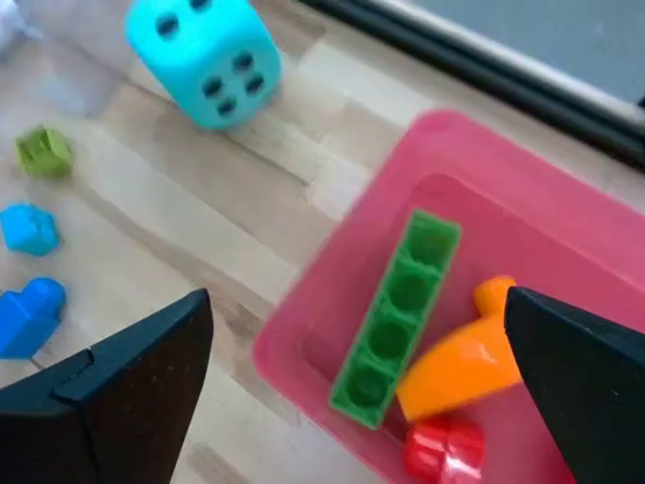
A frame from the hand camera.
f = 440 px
How much jaw opening does the long green block at 418,268 require?
A. 1.3 in B. 0.3 in C. 0.6 in D. 2.5 in
A
How long does the long green block at 418,268 measure from end to end?
A. 5.0 in B. 10.8 in C. 23.6 in
A
Tell me how far into the scene the long green block at 418,268 sits, measured from the camera.
A. 17.5 in B. 5.9 in C. 10.2 in
C
